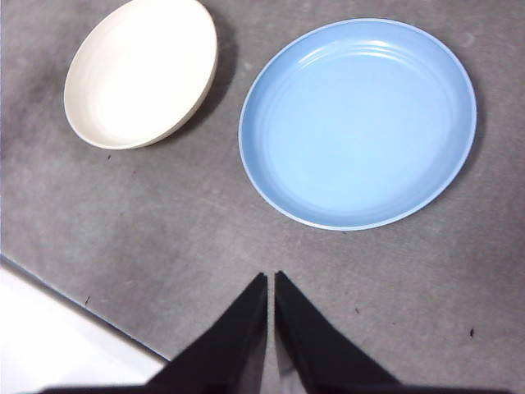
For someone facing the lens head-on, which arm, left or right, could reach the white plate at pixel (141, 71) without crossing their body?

Right.

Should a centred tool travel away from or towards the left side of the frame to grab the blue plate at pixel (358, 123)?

Away from.

